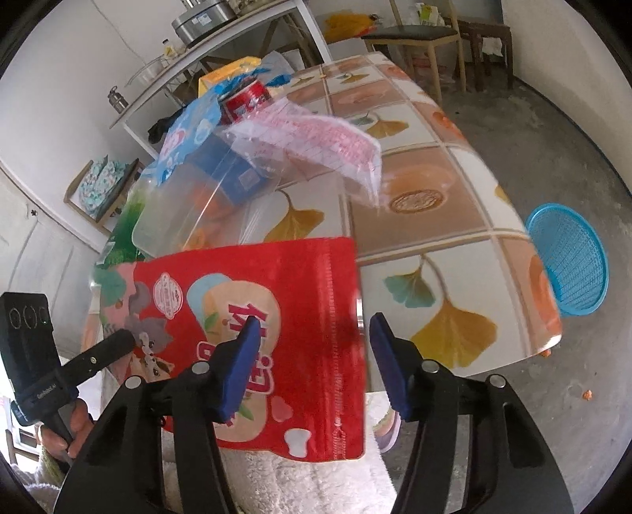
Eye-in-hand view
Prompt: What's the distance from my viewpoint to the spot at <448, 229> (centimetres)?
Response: 14.0 centimetres

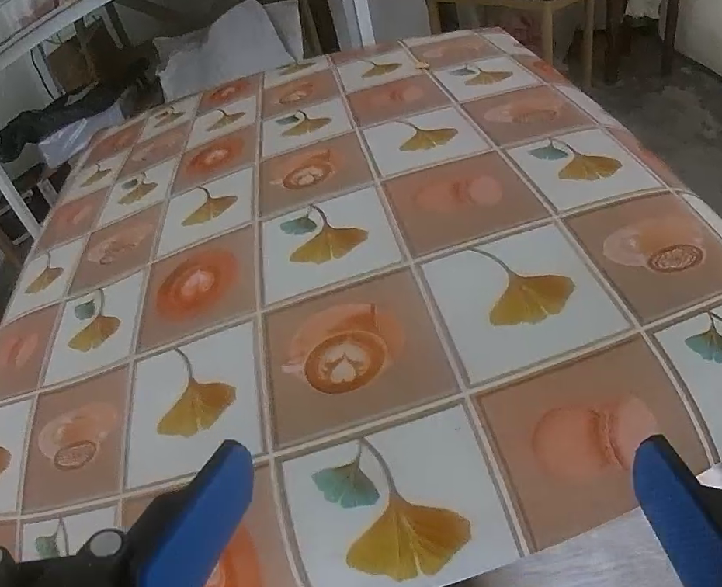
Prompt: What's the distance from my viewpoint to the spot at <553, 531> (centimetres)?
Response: 16.9 centimetres

